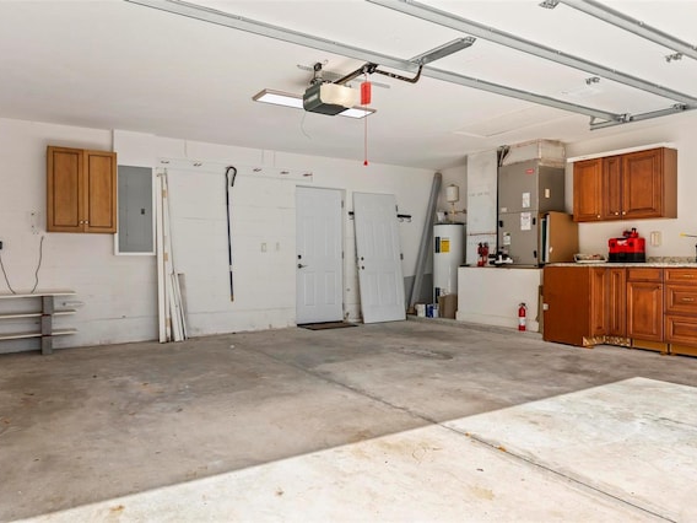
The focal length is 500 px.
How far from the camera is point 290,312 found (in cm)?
805

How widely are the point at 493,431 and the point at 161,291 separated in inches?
197

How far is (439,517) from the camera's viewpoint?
216cm

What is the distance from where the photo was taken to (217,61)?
4335 mm

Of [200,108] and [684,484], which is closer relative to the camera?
[684,484]

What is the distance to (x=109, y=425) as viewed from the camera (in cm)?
337

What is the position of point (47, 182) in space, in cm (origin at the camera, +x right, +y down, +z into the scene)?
(-359, -94, 597)

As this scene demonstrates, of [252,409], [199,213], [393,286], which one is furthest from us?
[393,286]

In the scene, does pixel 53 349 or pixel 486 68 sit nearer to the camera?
pixel 486 68

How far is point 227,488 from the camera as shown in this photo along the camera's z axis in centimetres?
245

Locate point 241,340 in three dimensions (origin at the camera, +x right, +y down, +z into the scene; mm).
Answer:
(-1449, 1067, 6771)

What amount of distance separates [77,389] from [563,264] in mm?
5674

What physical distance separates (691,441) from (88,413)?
3988mm

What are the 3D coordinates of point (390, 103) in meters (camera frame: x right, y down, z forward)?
(0.46, -1.73, 5.52)

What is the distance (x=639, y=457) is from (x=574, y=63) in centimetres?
313

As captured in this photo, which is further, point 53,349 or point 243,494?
point 53,349

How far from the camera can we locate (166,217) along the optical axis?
694 centimetres

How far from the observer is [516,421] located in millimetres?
3376

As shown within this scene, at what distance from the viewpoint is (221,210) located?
7.44m

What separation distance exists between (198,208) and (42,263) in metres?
2.08

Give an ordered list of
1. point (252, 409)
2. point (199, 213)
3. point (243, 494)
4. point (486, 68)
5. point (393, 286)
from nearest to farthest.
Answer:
1. point (243, 494)
2. point (252, 409)
3. point (486, 68)
4. point (199, 213)
5. point (393, 286)

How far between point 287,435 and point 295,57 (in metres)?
3.03

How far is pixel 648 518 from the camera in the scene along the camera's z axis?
7.07 feet
